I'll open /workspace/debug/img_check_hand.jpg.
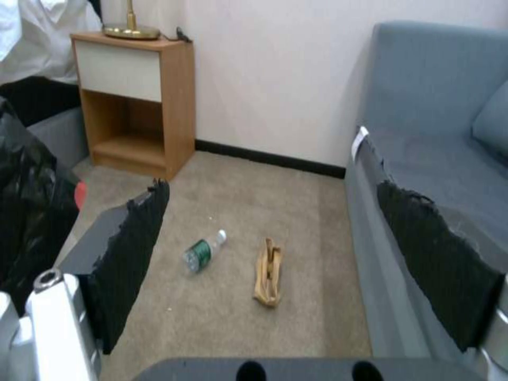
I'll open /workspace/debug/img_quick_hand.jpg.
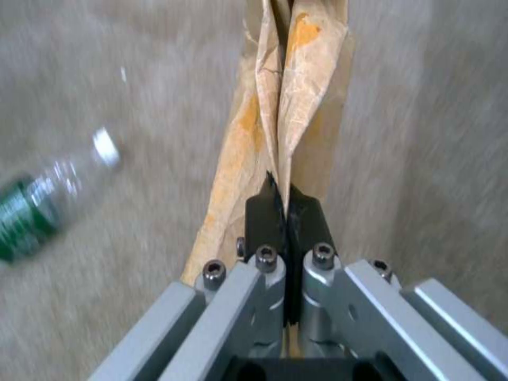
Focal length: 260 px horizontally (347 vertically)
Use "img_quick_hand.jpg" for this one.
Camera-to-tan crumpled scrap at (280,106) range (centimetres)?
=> The camera is 12.1 cm from the tan crumpled scrap at (280,106).
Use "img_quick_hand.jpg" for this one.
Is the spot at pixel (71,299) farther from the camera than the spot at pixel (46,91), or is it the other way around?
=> The spot at pixel (46,91).
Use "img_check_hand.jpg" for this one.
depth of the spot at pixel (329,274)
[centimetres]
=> Close to 86.8 cm.
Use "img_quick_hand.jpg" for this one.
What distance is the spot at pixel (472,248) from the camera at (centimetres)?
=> 28.6 cm, roughly.
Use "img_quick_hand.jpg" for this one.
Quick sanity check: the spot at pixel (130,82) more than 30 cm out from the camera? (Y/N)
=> Y
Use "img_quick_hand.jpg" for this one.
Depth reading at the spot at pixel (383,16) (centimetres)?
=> The depth is 43.5 cm.
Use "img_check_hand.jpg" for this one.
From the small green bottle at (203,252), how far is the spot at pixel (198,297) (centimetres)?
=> They're about 10.4 cm apart.
